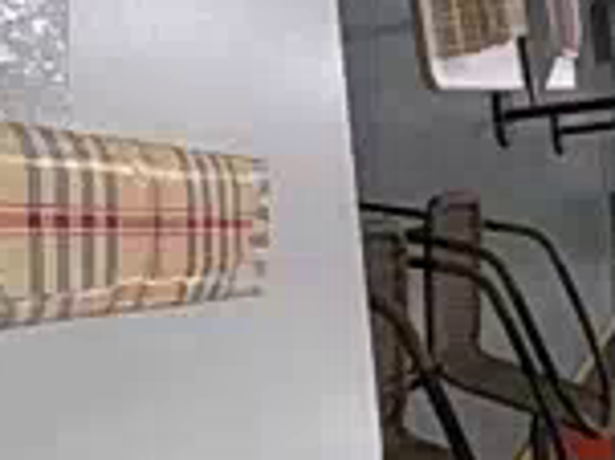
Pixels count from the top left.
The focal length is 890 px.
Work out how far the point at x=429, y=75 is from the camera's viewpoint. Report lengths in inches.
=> 42.8 in
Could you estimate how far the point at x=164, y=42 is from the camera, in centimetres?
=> 36.8 cm
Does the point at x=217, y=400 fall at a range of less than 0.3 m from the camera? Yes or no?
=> No
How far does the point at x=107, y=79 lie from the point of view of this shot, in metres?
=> 0.330 m
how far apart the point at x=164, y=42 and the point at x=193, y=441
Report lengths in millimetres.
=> 162 mm
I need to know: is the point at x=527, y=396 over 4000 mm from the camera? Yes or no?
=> No
